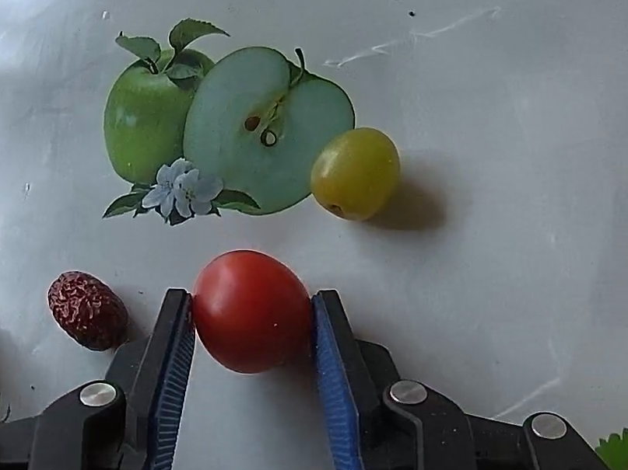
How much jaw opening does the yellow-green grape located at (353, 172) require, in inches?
0.9 in
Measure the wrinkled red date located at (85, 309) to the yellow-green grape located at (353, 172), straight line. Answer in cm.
8.8 cm
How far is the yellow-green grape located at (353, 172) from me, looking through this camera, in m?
0.125 m
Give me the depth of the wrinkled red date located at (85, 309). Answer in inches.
5.4 in
